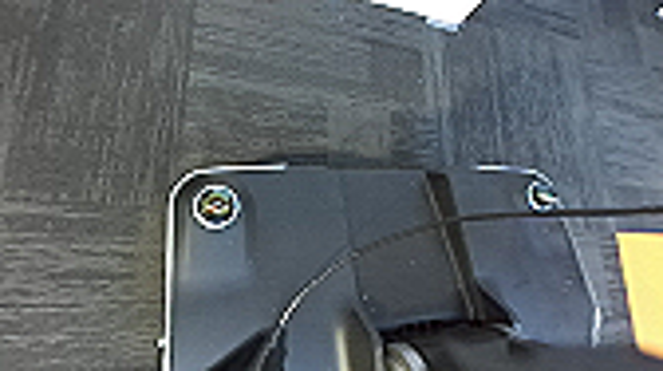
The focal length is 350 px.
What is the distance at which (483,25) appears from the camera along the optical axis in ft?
3.543

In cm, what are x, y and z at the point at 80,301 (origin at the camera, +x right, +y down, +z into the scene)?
(-41.5, 18.0, 59.4)

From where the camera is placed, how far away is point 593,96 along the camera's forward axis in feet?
3.863

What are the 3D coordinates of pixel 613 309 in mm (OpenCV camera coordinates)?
(820, 327, 1004)

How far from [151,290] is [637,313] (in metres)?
1.295

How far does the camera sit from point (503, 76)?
1060 mm

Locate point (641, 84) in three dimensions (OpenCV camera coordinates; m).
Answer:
(1.147, -0.404, 1.281)

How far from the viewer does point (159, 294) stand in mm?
633

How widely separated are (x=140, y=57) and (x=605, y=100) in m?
1.411

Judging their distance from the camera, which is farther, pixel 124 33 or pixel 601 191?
pixel 601 191

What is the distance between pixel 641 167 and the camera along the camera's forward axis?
117.5 cm

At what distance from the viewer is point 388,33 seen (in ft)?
3.124

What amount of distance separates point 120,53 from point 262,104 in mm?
294

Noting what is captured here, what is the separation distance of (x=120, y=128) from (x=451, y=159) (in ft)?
2.512

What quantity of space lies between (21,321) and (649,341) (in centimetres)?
150.4

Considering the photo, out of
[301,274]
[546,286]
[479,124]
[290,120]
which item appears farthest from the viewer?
[479,124]

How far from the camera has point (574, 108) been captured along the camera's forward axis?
1131mm

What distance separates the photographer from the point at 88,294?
0.600m

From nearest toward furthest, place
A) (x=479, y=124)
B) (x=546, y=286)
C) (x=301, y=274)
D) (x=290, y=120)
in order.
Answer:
(x=301, y=274)
(x=546, y=286)
(x=290, y=120)
(x=479, y=124)

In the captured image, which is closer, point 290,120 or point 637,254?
point 290,120

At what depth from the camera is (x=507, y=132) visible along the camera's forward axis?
3.332ft

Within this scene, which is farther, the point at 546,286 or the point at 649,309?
the point at 649,309

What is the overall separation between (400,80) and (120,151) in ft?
2.223
